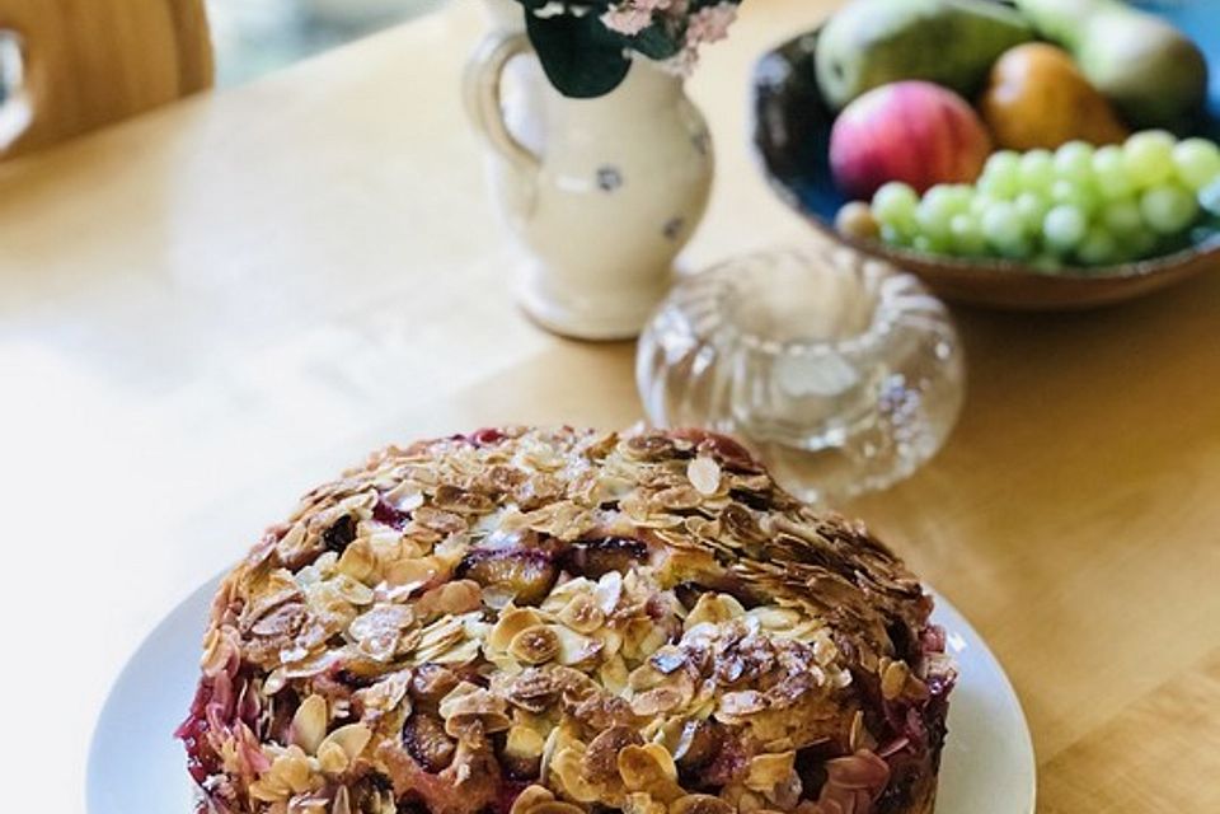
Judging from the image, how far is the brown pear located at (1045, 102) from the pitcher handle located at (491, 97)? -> around 25.0cm
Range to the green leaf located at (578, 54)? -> around 102.1cm
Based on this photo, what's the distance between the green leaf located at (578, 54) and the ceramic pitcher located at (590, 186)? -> around 7.6cm
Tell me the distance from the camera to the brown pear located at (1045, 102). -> around 115.2cm
